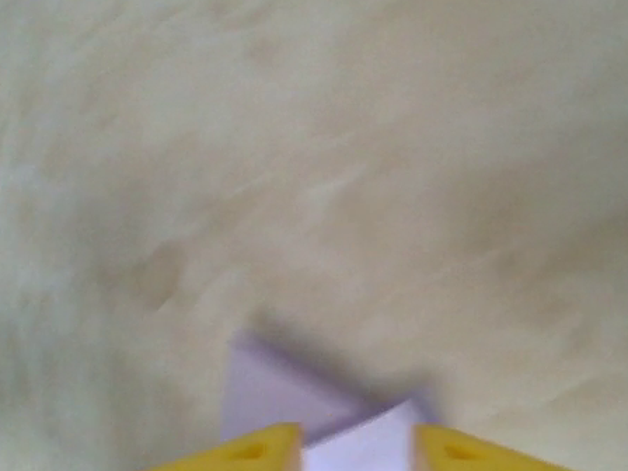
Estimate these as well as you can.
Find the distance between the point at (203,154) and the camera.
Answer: 8.3 in, roughly.
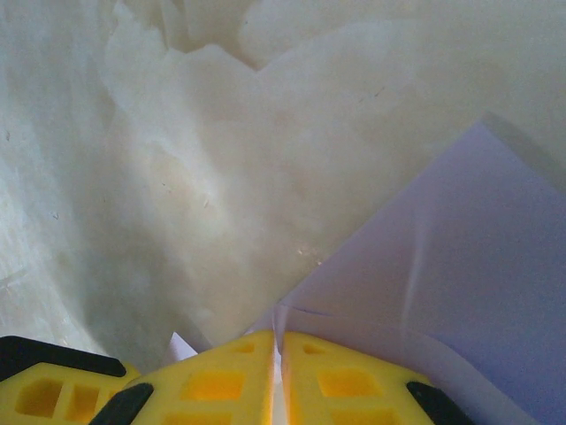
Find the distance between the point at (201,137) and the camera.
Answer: 3.9 in, roughly.
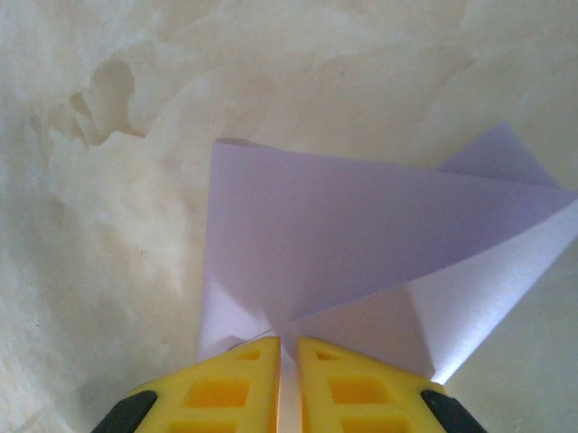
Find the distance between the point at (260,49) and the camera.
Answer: 3.4 in, roughly.
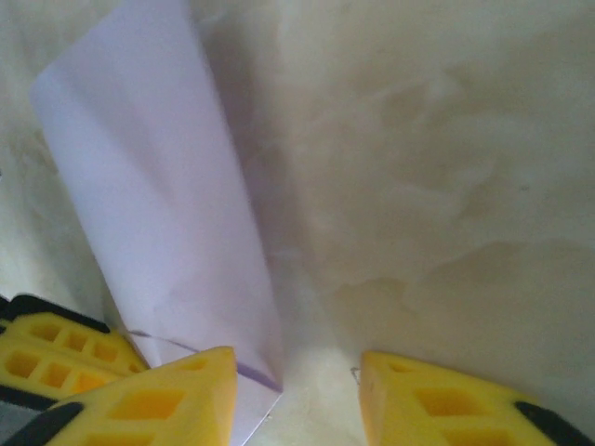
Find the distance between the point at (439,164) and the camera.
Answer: 2.7 in, roughly.
